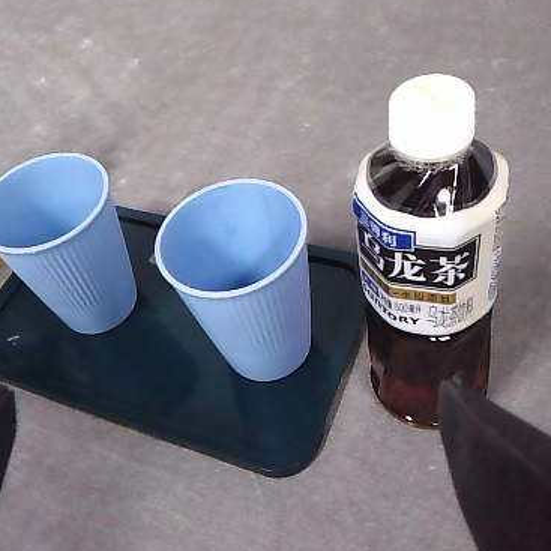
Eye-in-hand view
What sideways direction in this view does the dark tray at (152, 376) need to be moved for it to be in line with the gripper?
right

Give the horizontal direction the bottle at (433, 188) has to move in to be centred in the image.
left

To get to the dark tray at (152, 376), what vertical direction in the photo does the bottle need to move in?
down

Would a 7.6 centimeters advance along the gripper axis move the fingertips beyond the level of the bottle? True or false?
false

